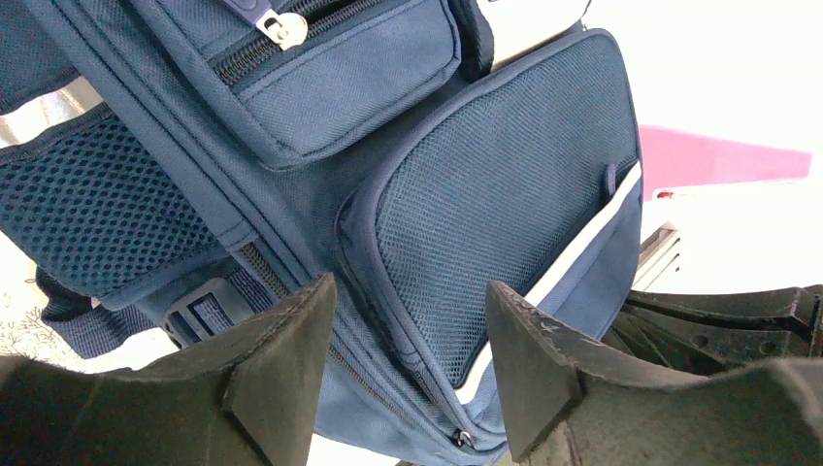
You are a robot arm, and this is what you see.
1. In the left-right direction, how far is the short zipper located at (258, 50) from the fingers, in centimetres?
left: 4.9 cm
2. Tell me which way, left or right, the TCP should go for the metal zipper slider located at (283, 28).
left
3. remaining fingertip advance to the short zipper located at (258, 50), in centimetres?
5.3 cm
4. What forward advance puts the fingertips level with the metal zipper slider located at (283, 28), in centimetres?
6.1 cm
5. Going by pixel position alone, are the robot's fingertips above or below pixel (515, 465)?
above
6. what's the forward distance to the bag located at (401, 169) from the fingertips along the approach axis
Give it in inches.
1.6 in
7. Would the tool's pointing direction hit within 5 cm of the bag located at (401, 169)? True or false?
true
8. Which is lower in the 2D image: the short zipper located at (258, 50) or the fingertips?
the fingertips
